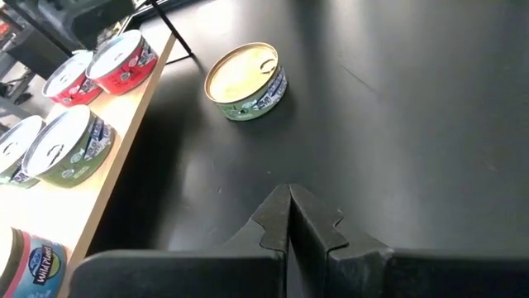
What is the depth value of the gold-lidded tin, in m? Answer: 0.267m.
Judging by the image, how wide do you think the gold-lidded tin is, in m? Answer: 0.073m.
